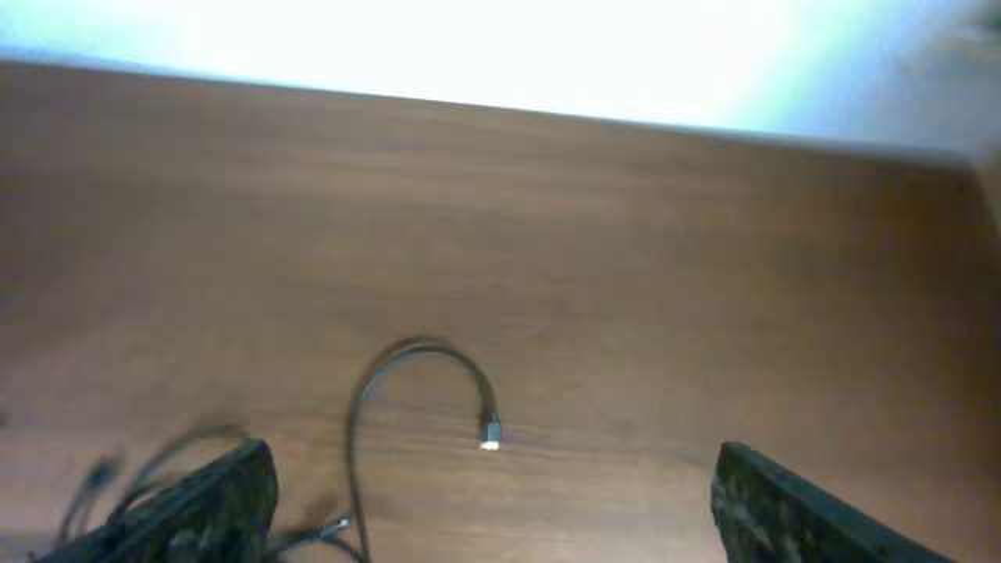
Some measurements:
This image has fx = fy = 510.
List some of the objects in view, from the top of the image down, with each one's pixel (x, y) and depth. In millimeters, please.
- black cable: [105, 469], 450 mm
- black cable: [141, 484], 449 mm
- black cable: [327, 537], 447 mm

